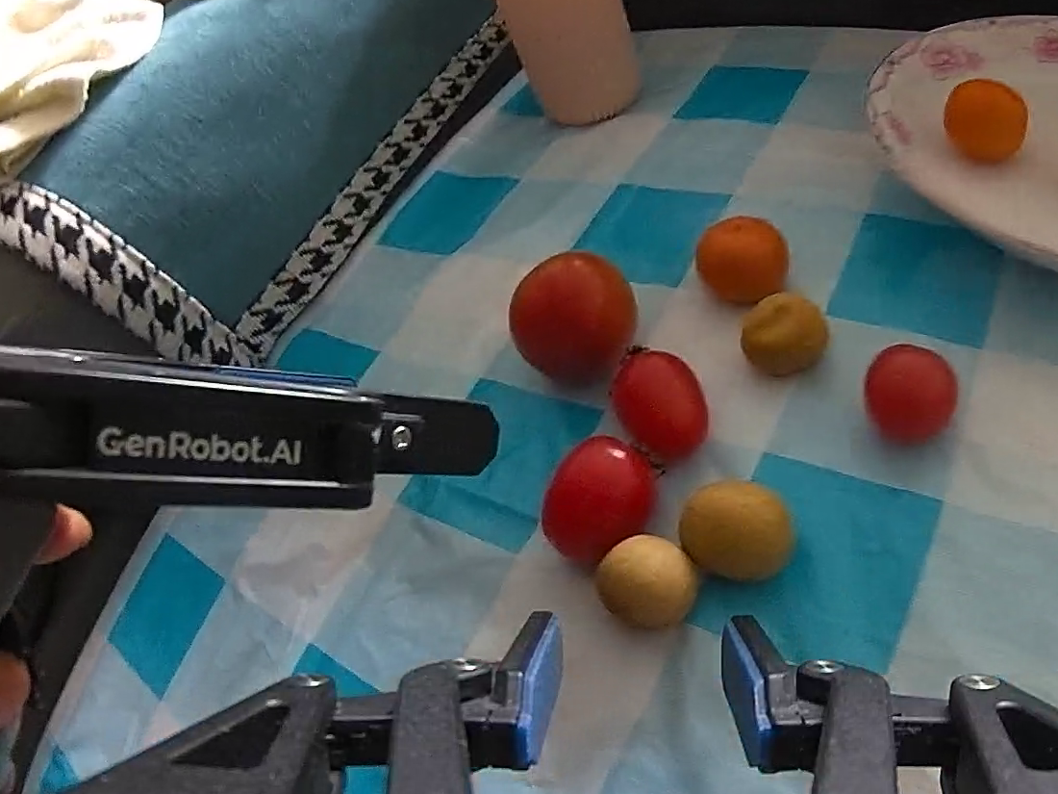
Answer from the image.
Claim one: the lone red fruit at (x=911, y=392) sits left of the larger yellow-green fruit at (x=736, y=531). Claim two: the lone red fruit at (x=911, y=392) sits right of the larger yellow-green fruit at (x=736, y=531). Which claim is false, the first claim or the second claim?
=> The first claim
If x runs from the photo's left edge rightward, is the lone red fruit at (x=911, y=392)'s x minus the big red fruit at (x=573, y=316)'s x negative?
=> No
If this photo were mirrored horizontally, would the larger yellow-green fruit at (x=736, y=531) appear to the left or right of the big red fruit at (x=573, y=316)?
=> Left
